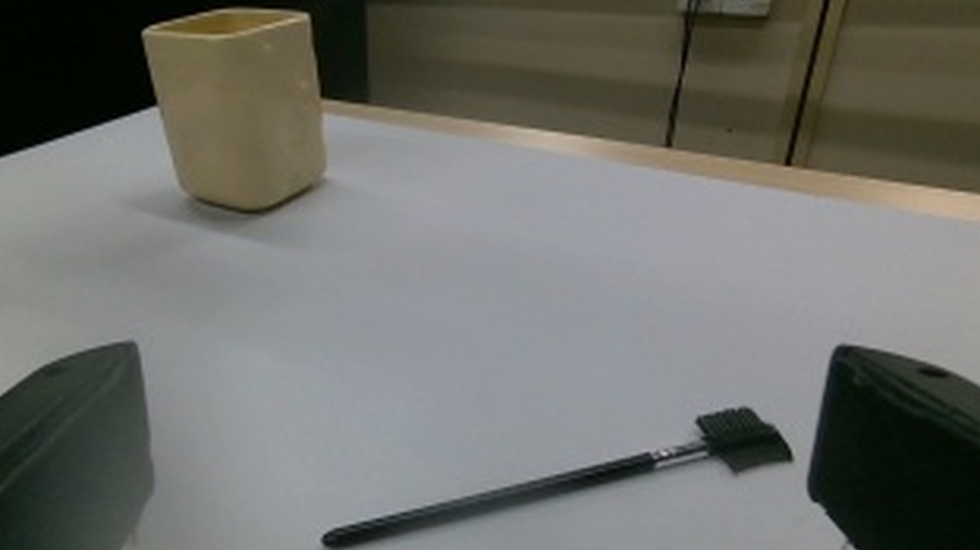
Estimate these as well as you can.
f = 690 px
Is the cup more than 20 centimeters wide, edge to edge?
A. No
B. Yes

A

